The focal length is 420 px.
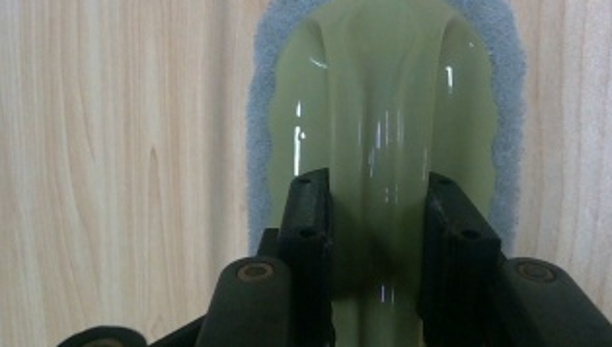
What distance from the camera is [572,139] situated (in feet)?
0.44

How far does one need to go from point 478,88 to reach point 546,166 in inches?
1.99

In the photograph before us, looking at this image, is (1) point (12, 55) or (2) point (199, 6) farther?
(1) point (12, 55)

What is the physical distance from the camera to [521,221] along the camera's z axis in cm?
14.4

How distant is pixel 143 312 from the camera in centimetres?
24.3

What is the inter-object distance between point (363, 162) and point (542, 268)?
4.0cm

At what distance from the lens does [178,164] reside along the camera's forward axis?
21.7cm

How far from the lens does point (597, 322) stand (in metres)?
0.06

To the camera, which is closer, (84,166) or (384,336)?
(384,336)

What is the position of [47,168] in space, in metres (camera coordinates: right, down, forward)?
(-0.157, -0.003, 0.267)

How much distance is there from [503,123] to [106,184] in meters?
0.21

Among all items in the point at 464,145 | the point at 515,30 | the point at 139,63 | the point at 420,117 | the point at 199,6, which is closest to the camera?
the point at 420,117

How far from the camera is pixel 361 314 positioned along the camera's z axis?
3.66 inches

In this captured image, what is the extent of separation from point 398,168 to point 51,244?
26.2 cm

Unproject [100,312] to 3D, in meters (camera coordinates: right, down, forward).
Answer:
(-0.124, 0.085, 0.260)

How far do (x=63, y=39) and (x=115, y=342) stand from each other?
0.24 metres

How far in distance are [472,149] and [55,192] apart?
250 millimetres

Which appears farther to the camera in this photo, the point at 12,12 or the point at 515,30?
the point at 12,12

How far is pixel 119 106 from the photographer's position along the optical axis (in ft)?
0.76

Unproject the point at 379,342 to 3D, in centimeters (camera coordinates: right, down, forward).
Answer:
(1.7, 3.8, 9.2)

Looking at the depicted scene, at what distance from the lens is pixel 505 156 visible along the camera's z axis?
0.464 ft

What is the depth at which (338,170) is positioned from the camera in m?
0.09

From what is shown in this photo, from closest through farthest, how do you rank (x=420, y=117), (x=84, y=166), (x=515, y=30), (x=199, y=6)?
(x=420, y=117)
(x=515, y=30)
(x=199, y=6)
(x=84, y=166)
